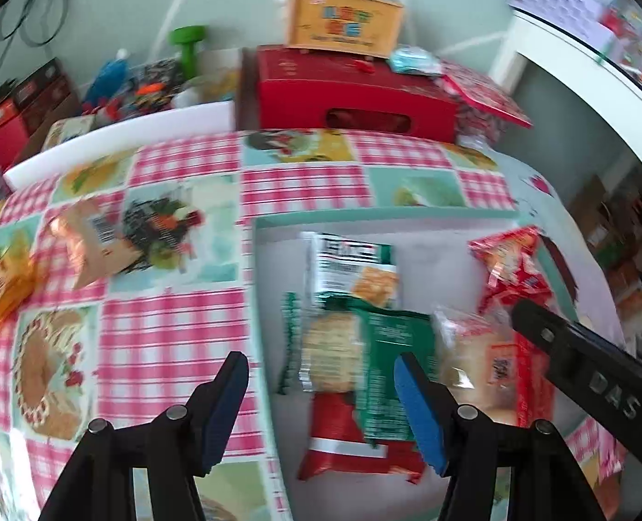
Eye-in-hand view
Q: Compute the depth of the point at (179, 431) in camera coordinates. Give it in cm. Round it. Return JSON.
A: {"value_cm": 6}
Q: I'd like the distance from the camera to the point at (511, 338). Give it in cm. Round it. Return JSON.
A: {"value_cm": 15}
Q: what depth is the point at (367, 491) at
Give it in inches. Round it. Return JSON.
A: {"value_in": 5}
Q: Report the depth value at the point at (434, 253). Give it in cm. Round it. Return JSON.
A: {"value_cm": 24}
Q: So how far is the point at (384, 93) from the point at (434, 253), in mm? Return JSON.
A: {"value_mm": 278}
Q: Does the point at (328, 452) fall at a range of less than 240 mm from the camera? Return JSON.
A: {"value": true}
